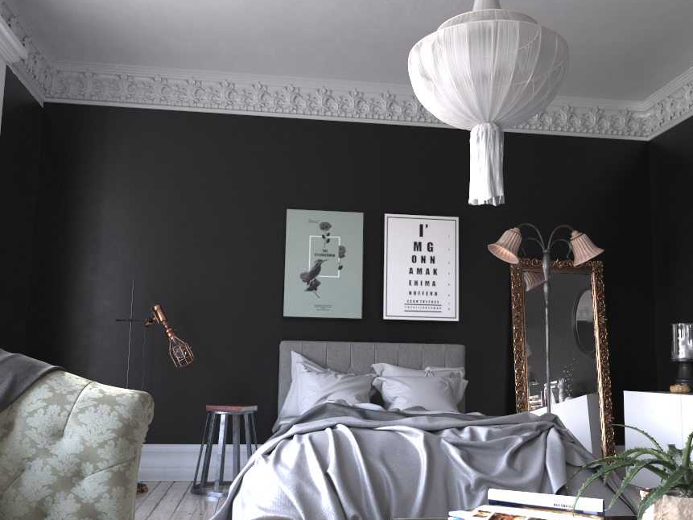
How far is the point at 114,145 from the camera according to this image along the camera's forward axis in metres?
6.93

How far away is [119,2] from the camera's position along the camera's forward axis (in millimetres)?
5760

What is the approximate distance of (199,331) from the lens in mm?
6766

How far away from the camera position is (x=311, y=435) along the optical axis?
14.2ft

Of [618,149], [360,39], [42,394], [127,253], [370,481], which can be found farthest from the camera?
[618,149]

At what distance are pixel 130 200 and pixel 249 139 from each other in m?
1.29

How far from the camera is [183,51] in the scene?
6.63m

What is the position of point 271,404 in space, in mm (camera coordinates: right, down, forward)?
(-708, 1369, 6748)

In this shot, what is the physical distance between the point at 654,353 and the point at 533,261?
5.25 feet

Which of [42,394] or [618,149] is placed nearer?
[42,394]

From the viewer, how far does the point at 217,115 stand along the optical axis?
23.3 ft

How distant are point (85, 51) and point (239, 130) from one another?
5.09 ft

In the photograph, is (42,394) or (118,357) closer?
(42,394)

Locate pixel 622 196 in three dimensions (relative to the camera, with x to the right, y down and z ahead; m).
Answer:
(2.92, -0.68, 7.49)

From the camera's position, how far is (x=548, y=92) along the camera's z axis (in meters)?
3.37

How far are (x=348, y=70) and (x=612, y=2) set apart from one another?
248 cm

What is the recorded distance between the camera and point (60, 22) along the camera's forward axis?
614cm

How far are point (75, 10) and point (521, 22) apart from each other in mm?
4162

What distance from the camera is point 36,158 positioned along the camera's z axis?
675cm

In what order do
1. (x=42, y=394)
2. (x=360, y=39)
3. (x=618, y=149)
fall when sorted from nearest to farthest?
1. (x=42, y=394)
2. (x=360, y=39)
3. (x=618, y=149)

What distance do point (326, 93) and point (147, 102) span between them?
5.73 ft

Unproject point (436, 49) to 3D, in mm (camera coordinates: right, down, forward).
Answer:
(415, -967, 3295)

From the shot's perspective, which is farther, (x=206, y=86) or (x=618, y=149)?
(x=618, y=149)
